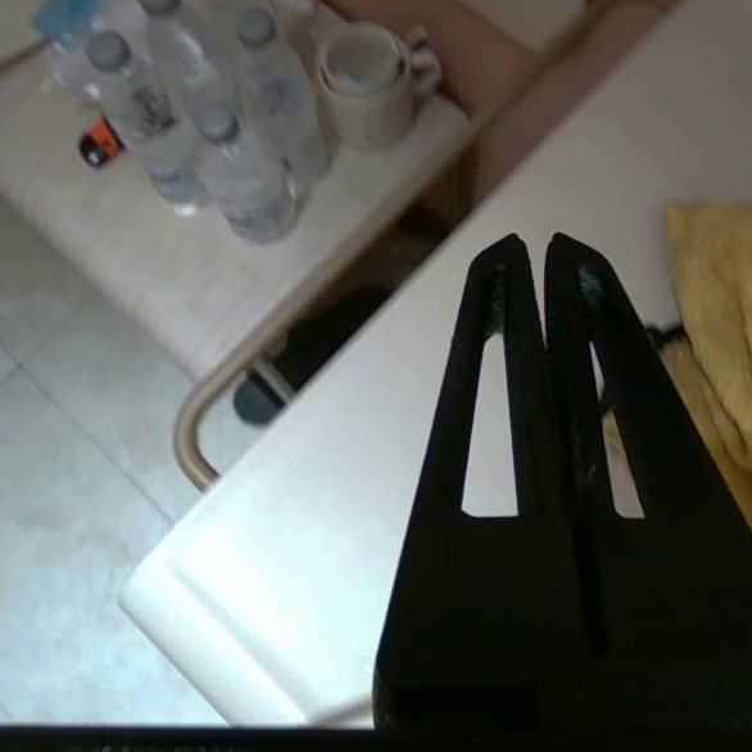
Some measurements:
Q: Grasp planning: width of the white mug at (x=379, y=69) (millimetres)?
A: Approximately 129mm.
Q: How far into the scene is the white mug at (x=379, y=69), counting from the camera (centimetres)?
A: Estimated at 86.3cm.
